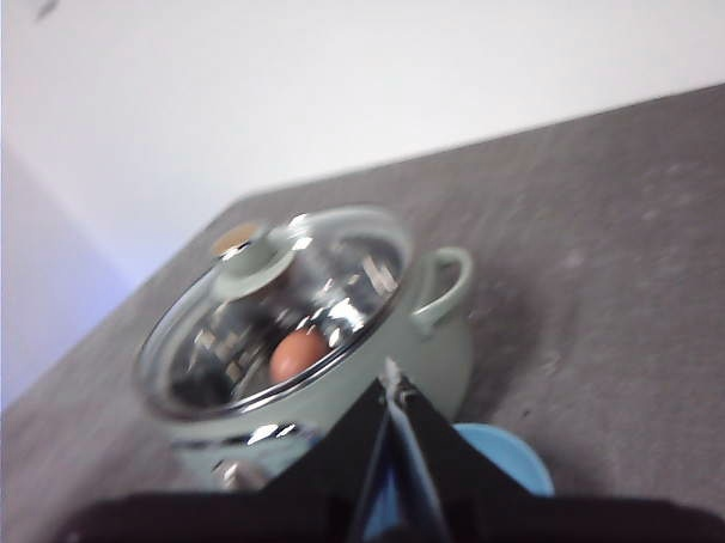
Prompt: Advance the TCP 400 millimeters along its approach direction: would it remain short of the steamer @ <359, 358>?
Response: No

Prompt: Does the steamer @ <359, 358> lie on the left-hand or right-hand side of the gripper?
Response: I'd say left.

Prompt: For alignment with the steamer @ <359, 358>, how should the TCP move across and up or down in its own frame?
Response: You'd move 20 millimeters to the left and 90 millimeters down.

